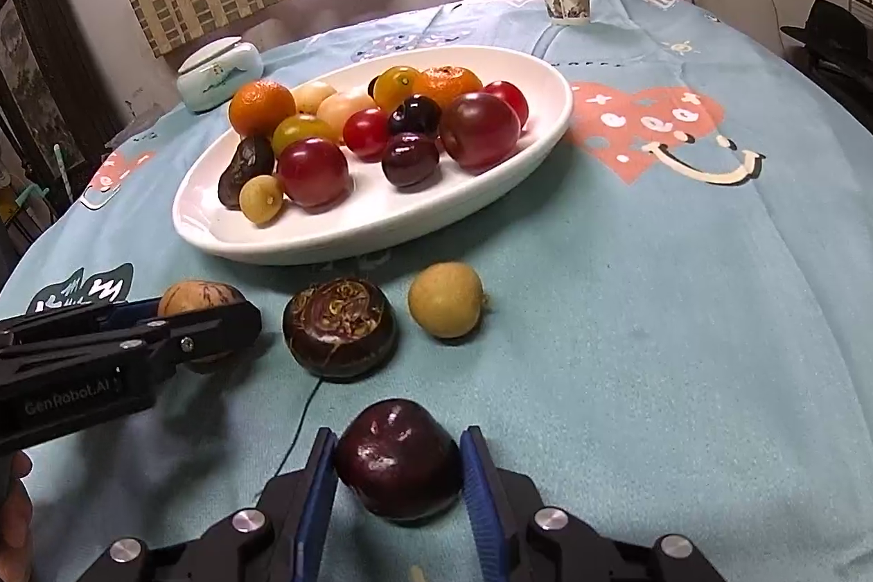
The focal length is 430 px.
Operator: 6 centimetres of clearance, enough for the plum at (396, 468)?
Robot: yep
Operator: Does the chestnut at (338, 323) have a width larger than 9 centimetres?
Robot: nope
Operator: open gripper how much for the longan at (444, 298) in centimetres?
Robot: I'd say 2.7 centimetres.
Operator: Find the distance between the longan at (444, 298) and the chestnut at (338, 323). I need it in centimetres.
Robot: Best guess: 3.8 centimetres.
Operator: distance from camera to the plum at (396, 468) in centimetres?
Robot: I'd estimate 10.7 centimetres.
